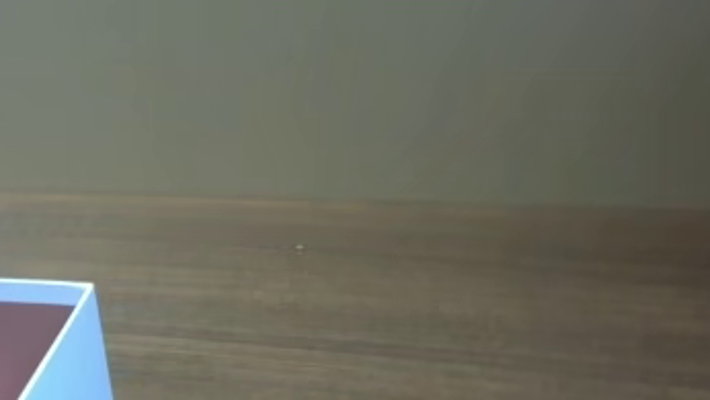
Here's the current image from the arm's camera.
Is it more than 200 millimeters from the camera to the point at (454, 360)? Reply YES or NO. YES
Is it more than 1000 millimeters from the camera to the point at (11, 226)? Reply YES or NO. NO
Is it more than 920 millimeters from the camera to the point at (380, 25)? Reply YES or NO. NO
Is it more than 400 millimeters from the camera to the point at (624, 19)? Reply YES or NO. YES
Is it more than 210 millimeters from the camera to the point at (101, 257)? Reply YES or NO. YES
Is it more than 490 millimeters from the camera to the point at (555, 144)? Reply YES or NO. YES
